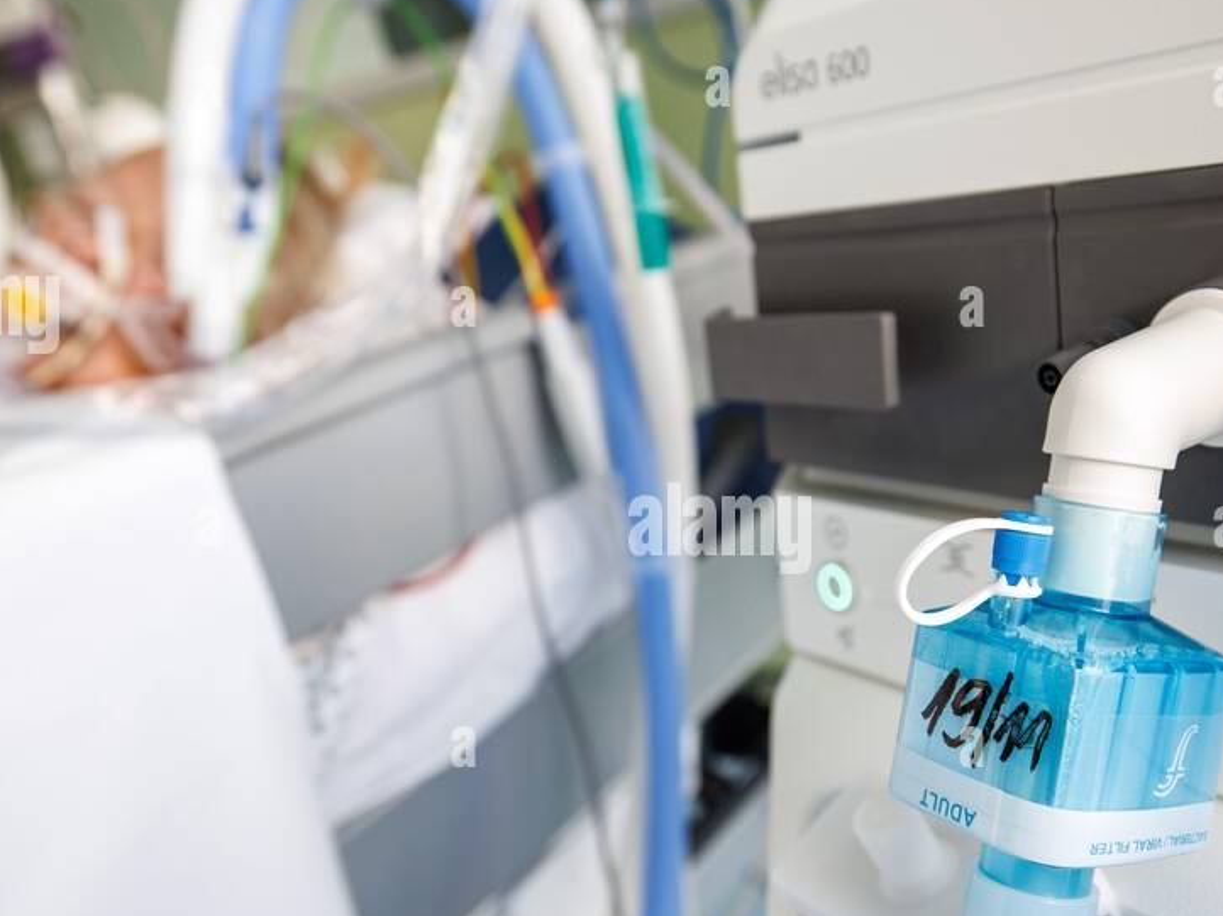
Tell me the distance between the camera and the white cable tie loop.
23.6 centimetres

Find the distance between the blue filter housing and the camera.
22.3 centimetres

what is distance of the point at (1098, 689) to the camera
22.3 centimetres

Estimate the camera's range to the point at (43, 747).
36.7 centimetres

